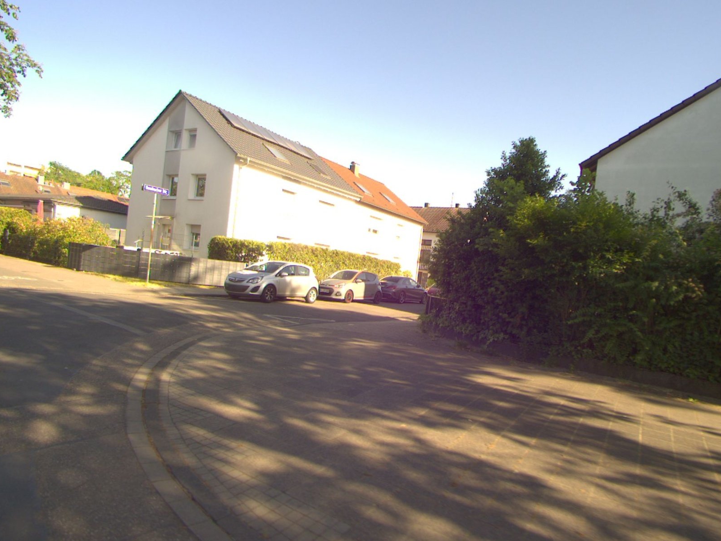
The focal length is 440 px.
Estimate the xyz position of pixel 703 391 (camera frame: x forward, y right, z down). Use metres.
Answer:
(6.67, 5.41, 1.84)

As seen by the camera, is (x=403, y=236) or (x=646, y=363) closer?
(x=646, y=363)

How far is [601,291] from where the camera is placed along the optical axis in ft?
24.8

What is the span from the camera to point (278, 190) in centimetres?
2679

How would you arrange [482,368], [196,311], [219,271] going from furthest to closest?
[219,271] → [196,311] → [482,368]

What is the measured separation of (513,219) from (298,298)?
1052 centimetres

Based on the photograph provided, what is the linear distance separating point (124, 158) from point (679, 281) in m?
31.5

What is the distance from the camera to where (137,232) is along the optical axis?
2912 centimetres

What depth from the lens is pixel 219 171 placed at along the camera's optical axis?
24.9 meters

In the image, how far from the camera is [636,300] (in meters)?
7.17

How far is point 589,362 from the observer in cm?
760

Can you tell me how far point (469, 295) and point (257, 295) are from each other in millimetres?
7799

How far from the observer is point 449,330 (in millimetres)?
10307

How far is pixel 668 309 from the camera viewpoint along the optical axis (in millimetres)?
7131

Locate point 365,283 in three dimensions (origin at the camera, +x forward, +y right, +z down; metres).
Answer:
(20.50, 0.26, 0.59)

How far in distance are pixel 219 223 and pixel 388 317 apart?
12499 mm

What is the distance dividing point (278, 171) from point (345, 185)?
25.9 ft

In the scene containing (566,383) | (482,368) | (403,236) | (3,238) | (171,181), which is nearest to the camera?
(566,383)

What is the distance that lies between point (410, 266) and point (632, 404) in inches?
1362

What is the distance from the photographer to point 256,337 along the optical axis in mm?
8923

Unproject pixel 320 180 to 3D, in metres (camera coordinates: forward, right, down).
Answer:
(29.57, -2.56, -5.66)

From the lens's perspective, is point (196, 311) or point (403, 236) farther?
point (403, 236)

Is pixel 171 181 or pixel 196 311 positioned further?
pixel 171 181
